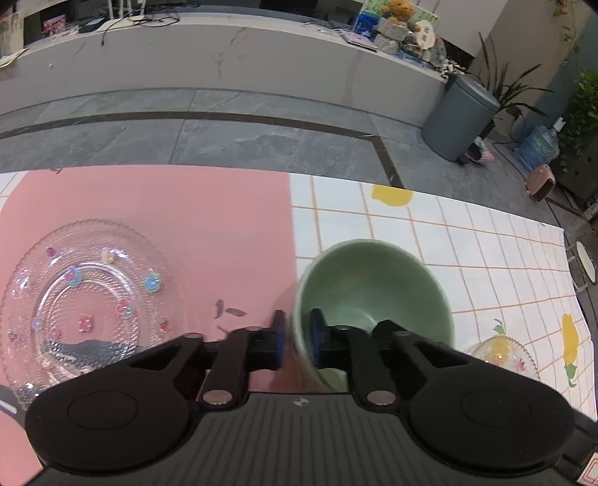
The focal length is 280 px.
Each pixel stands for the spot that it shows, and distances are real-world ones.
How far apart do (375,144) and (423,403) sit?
44.01 inches

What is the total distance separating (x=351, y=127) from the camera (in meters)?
1.060

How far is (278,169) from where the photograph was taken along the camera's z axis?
0.821 m

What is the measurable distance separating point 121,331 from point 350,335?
0.446 feet

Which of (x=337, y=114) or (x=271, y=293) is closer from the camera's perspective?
(x=271, y=293)

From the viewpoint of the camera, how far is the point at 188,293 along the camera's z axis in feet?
0.550

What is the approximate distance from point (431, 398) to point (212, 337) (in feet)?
0.440

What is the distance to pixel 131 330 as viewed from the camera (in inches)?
5.64

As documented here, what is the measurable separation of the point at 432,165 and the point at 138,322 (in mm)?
1229

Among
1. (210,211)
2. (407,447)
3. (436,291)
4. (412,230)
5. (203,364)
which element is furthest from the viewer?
(412,230)

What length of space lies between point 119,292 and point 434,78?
4.524 ft

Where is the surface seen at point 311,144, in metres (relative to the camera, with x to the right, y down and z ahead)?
(0.039, -0.366, 0.925)

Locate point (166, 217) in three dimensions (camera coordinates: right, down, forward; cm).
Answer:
(-10.0, -2.4, 19.2)

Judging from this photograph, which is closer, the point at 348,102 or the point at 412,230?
the point at 412,230

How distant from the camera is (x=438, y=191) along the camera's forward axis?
0.996 meters

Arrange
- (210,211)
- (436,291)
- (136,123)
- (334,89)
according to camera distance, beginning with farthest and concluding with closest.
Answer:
1. (334,89)
2. (136,123)
3. (210,211)
4. (436,291)

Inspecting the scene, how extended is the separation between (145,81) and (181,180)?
106.3cm

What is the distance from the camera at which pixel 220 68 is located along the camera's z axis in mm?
909

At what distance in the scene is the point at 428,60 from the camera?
1024mm

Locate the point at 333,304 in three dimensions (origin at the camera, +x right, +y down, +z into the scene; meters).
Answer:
(0.021, 0.034, 0.168)

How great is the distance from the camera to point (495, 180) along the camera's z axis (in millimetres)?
1255

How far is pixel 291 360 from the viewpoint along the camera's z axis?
0.532 ft

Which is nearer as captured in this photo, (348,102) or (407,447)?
(407,447)
